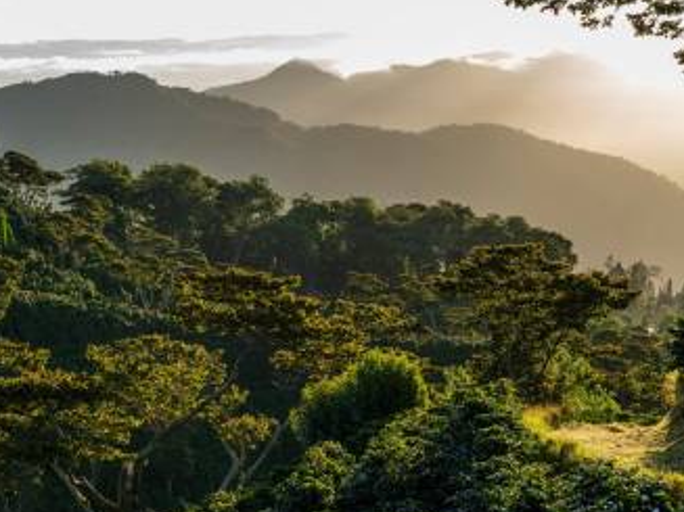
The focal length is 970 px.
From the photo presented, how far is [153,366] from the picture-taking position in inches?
979

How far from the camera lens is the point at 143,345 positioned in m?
25.6

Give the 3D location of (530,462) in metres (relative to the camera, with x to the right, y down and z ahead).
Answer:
(2.25, 2.52, 12.11)

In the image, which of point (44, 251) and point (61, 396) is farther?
point (44, 251)

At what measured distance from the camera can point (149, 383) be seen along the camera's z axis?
2446 cm

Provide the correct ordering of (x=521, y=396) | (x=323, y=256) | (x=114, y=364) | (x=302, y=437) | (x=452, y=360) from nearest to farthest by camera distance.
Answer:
1. (x=302, y=437)
2. (x=114, y=364)
3. (x=521, y=396)
4. (x=452, y=360)
5. (x=323, y=256)

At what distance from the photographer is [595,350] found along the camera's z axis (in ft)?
145

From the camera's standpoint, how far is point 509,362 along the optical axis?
31607 millimetres

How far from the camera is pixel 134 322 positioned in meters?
46.1

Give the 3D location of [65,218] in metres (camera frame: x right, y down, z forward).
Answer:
(-15.17, -2.09, 52.11)

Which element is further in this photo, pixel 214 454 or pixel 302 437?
pixel 214 454

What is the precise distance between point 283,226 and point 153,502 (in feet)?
142

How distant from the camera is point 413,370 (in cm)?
1932

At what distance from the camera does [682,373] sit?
60.4 feet

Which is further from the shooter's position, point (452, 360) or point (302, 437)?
point (452, 360)

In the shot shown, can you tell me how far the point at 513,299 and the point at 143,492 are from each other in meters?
14.6

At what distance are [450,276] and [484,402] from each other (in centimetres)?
1550

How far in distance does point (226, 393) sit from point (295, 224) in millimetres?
45833

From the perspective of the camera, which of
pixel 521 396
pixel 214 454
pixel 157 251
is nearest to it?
pixel 521 396

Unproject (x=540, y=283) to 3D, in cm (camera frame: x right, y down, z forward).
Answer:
(557, 79, 2857)

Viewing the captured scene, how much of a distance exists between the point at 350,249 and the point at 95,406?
55638 millimetres

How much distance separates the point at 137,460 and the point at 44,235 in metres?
31.2

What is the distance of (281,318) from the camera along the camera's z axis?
2564 cm
